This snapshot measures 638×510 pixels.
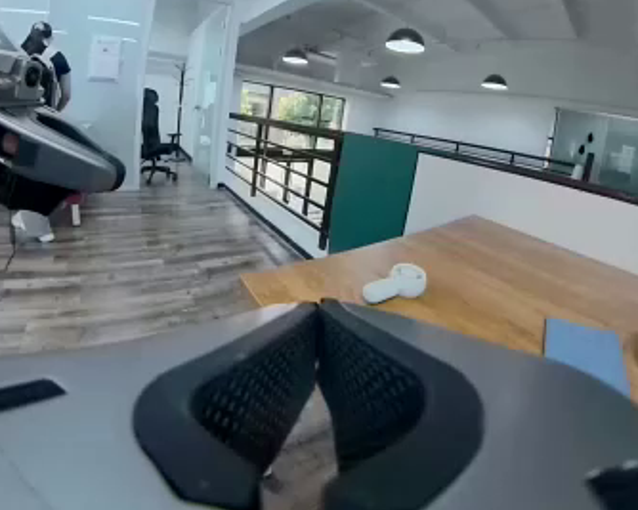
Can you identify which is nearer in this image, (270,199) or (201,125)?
(270,199)

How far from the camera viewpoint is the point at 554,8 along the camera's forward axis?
8.850ft

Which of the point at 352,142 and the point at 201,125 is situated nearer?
the point at 352,142

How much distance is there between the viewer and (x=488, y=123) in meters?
5.352

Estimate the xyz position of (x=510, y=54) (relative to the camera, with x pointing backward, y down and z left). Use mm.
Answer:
(-4355, -3957, -4196)

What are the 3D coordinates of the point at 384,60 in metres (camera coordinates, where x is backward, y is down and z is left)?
(-5.343, -4.303, -1.528)

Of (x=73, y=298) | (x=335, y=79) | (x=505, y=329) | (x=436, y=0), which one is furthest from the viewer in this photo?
(x=335, y=79)

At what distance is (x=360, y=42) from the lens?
4.950 m

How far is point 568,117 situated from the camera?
13.668 feet

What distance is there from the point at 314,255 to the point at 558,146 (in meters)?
5.753

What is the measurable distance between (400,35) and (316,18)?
2.842m

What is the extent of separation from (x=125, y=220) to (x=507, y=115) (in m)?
6.891

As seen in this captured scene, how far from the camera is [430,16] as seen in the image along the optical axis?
4012 mm

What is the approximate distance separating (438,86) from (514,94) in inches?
71.11

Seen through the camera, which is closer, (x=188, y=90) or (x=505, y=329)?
(x=505, y=329)

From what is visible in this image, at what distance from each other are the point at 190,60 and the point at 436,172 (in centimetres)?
457.0

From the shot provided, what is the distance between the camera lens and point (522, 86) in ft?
14.711

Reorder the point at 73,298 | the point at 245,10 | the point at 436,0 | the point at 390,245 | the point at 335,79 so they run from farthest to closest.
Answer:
the point at 335,79
the point at 436,0
the point at 245,10
the point at 73,298
the point at 390,245

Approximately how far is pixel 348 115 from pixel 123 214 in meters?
5.140

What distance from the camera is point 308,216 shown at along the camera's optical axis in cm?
248.1

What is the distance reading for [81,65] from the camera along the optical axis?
79.29 inches

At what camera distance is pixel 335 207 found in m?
1.957

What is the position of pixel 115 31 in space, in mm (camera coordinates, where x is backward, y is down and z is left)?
(-2030, -2155, 2230)
